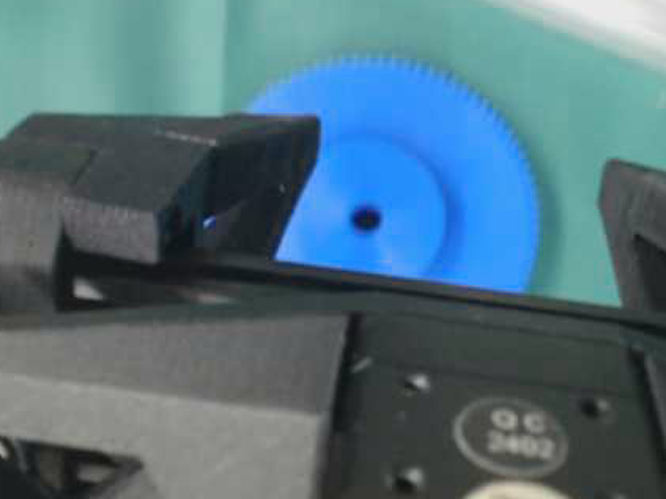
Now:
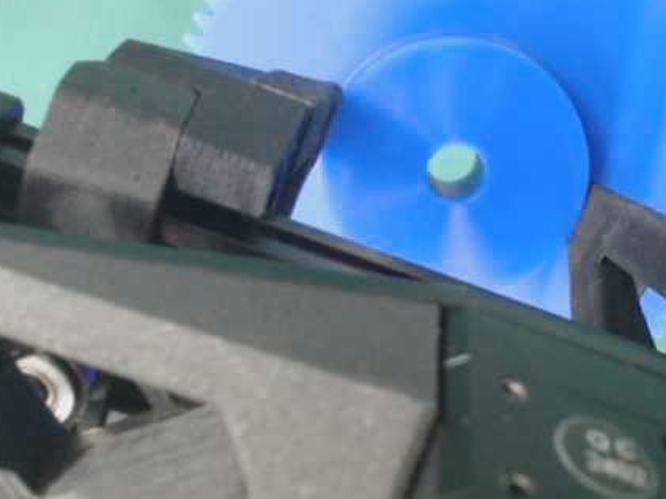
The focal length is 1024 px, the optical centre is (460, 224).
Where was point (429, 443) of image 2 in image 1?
on the gripper
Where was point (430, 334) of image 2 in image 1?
moved
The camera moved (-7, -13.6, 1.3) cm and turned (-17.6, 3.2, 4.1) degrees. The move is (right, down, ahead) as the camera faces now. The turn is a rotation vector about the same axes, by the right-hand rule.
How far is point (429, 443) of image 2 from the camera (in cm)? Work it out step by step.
Same point in image 1: it moves with the camera, so can't triangulate
Depth by eye ≈ 9.0 cm
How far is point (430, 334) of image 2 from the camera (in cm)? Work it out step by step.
Same point in image 1: it moved, so can't triangulate
Depth by eye ≈ 10.1 cm
